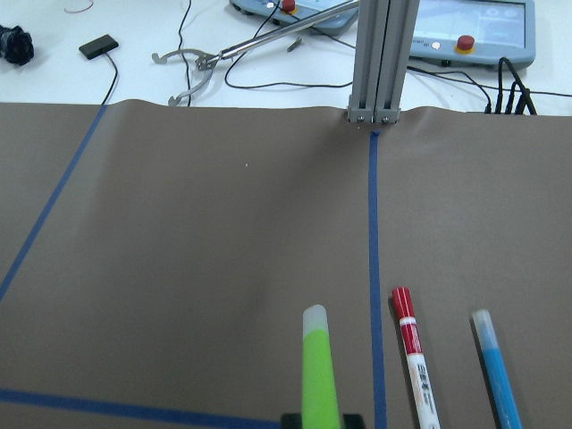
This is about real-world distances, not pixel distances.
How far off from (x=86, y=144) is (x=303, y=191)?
31.9 centimetres

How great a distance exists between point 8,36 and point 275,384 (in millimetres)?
910

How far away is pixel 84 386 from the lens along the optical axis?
1.237 feet

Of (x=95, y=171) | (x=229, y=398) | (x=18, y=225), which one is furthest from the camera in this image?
(x=95, y=171)

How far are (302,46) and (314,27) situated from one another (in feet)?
0.151

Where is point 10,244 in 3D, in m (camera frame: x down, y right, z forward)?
(0.037, -0.322, 0.480)

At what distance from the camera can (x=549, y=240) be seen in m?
0.440

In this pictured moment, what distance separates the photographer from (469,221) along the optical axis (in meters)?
0.461

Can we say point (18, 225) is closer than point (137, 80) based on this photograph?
Yes

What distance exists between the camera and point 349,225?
46.7cm

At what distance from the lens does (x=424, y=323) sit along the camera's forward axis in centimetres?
39.5

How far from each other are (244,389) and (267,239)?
0.160 metres

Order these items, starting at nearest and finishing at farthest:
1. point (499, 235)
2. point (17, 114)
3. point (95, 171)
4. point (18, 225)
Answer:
point (499, 235) → point (18, 225) → point (95, 171) → point (17, 114)

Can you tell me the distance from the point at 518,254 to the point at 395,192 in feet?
0.476

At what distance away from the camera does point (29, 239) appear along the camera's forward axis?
0.483 metres

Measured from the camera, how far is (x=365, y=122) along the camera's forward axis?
1.786 feet

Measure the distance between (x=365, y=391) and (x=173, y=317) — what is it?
196mm

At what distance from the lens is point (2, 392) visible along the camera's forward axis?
0.378 metres

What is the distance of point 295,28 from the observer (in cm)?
85.5

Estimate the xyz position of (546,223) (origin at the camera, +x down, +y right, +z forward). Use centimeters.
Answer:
(1.2, 28.7, 45.3)

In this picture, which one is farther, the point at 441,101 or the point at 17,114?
the point at 441,101

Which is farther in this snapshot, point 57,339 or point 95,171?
point 95,171

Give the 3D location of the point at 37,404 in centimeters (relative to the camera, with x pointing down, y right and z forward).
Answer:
(17.2, -22.3, 36.9)
